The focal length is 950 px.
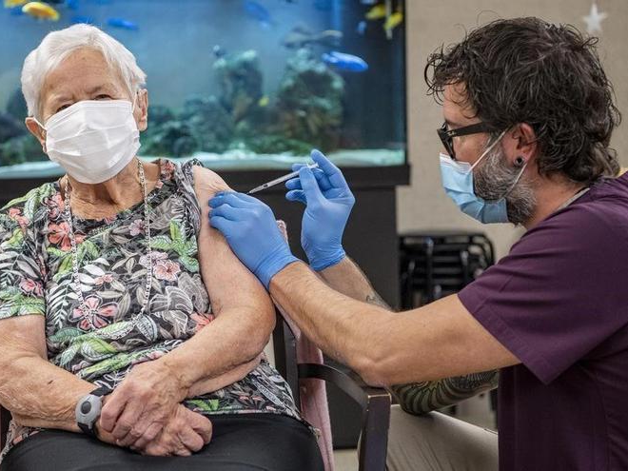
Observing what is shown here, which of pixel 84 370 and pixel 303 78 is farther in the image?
pixel 303 78

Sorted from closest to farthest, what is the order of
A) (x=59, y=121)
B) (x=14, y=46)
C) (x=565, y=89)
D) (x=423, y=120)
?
(x=565, y=89)
(x=59, y=121)
(x=14, y=46)
(x=423, y=120)

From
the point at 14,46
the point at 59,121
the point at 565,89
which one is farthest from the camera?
the point at 14,46

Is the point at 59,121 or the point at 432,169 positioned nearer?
the point at 59,121

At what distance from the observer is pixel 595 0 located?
462 centimetres

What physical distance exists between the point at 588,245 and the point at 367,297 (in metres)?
0.69

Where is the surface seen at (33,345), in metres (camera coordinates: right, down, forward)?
(-0.53, 0.21, 1.80)

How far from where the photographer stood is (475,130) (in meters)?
1.68

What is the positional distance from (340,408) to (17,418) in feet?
6.10

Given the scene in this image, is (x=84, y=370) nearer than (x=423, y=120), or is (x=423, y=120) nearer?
(x=84, y=370)

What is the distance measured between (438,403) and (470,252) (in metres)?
2.20

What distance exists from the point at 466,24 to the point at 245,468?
10.9 ft

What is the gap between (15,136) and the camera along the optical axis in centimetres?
360

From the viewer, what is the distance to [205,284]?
1.93m

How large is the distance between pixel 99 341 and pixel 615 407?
0.93m

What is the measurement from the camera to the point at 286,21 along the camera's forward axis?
3.75 metres

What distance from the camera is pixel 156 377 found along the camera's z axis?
5.59 ft

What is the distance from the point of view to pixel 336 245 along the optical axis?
2.04 metres

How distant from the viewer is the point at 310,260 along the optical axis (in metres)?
2.07

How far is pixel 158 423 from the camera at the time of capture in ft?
5.47

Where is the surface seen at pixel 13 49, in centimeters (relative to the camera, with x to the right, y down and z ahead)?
(-115, -71, 361)

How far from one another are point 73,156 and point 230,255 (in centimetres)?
38

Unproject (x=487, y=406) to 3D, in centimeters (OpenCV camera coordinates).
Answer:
(76, 75, 420)
